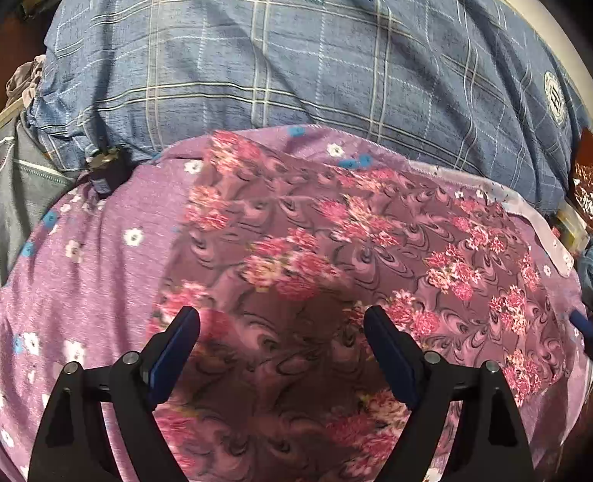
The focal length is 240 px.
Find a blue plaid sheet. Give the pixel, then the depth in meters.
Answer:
(293, 70), 0.221 meters

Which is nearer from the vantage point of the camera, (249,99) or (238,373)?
(238,373)

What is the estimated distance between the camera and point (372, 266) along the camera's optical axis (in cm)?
17.4

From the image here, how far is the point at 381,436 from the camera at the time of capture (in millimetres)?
100

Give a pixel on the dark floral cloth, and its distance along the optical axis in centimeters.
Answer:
[313, 270], 16.2 centimeters

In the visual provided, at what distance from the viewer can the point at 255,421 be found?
102 millimetres

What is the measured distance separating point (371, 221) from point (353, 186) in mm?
47

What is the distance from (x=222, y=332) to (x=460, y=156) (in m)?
0.370

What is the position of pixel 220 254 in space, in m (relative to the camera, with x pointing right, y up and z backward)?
(-0.052, -0.009, -0.159)

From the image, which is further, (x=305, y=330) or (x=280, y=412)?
(x=305, y=330)

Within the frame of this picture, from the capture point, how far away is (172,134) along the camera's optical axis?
25.2 cm

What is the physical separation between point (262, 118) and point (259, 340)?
0.233 metres

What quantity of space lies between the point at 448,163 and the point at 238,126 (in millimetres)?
295

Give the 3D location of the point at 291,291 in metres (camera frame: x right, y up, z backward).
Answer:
(-0.003, -0.033, -0.150)

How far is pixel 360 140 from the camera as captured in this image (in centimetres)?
26.2

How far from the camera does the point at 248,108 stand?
0.239 meters

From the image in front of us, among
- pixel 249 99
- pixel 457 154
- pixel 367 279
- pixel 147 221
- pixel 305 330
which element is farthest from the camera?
pixel 457 154

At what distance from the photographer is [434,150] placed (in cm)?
27.4

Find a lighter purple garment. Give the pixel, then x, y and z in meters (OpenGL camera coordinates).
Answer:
(101,270), at (-0.168, -0.025, -0.153)

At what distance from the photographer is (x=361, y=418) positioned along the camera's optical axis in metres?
0.108
